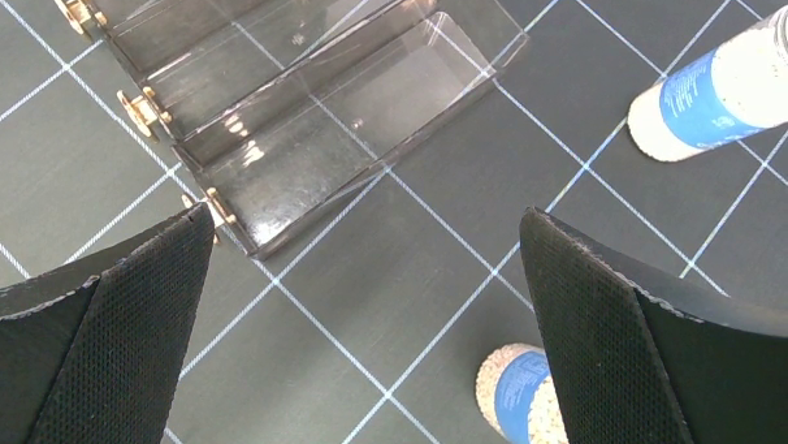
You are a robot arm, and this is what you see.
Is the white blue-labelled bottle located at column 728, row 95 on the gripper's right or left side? Right.
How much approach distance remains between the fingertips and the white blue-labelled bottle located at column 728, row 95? 13.9 centimeters.
